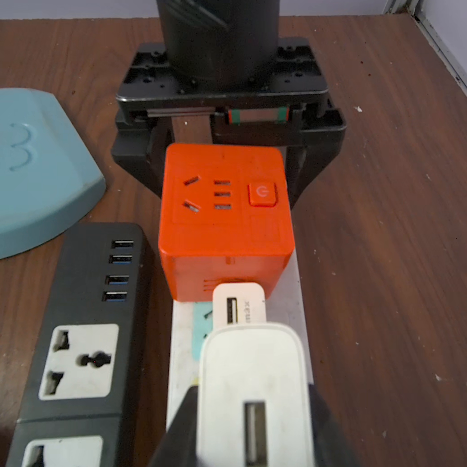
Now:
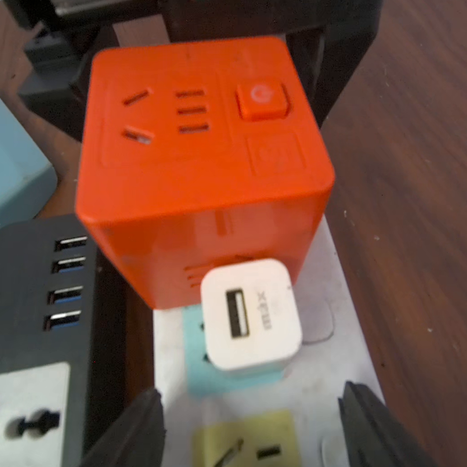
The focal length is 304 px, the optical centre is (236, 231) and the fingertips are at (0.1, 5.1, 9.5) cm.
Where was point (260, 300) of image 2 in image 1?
[246, 306]
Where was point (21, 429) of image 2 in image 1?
[85, 361]
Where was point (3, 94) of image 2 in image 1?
[65, 106]
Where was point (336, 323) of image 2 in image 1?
[291, 327]
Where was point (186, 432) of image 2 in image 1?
[188, 381]
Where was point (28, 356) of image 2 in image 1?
[91, 316]
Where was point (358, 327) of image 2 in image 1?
[303, 333]
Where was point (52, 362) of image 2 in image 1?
[107, 323]
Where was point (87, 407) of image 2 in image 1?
[129, 354]
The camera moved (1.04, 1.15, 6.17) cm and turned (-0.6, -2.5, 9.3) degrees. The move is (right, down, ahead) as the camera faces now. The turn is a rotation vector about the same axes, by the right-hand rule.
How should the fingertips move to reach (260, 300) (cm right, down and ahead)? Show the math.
Same point in image 1: (246, 306)
Lens distortion: small, but non-square pixels can throw off triangulation
Depth: about 8.0 cm
Right of the camera = (x - centre x) * depth / focal length = (260 - 236) * 8.0 / 304 = 0.6 cm
Down from the camera = (y - centre y) * depth / focal length = (300 - 231) * 8.0 / 304 = 1.8 cm
From the fingertips = (right, down, depth) - fingertips = (0.6, 1.8, 8.0) - (0.1, 5.1, 9.5) = (0.5, -3.3, -1.5) cm
If I closed now, would that point be between the fingertips? no
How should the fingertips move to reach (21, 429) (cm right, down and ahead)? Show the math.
Same point in image 1: (85, 361)
Lens distortion: small
Without the rotation = (85, 361) rotated by (0.6, 2.5, -9.3) degrees = (124, 376)
Disparity in x = 124 - 21 = 103 px
Pixels from centre = 124 - 236 = -112 px
Depth = (focal length * move right - pixels from centre * move ahead) / disparity = (304 * 1.04 - (-112) * 6.17) / 103 = (316.16 - (-691.04)) / 103 = 1007.2 / 103 = 9.8 cm
Right of the camera: about -7.0 cm
Down from the camera: about 6.0 cm
From the fingertips = (right, down, depth) - fingertips = (-7.0, 6.0, 9.8) - (0.1, 5.1, 9.5) = (-7.1, 0.9, 0.3) cm
If I closed now, would that point be between the fingertips? no
